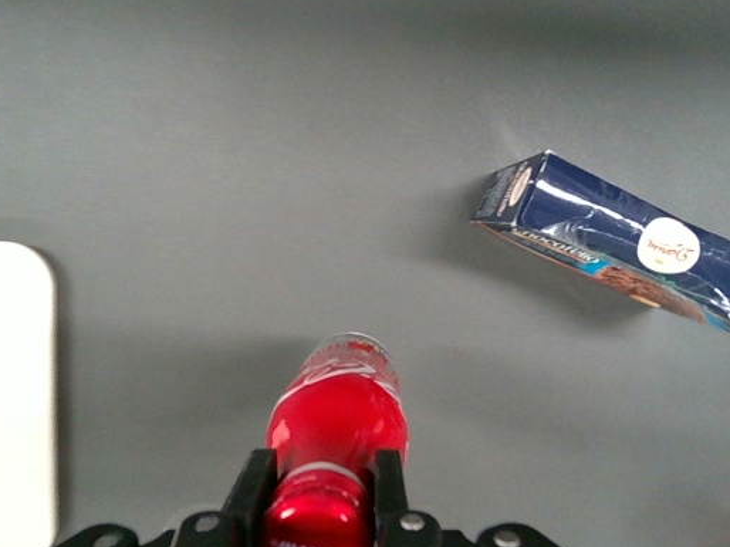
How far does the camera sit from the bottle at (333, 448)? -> 15.6 centimeters
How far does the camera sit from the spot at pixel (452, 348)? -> 42.2 centimeters
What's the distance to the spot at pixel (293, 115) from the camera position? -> 40.7 centimeters
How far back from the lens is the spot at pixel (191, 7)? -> 40.1 centimeters
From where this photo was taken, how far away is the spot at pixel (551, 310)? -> 41.9 centimeters
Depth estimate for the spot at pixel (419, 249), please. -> 41.6 centimeters
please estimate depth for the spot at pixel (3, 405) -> 42.6 centimeters
